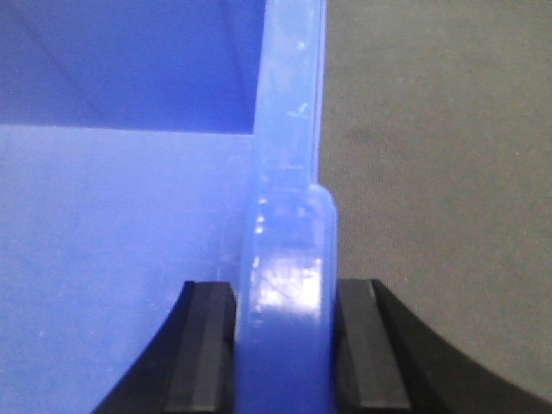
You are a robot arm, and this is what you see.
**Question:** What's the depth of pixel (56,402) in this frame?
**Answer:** 25.4 cm

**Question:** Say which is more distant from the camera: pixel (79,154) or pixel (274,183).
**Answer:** Pixel (79,154)

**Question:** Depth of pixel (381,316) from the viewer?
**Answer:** 9.7 cm

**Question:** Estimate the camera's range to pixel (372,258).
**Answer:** 50.8 cm

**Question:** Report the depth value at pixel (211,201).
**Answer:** 29.4 cm

